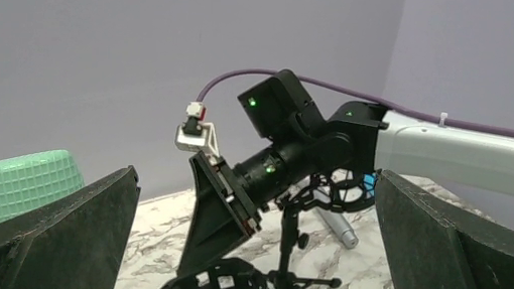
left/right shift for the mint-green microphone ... 9.3 cm to the left.
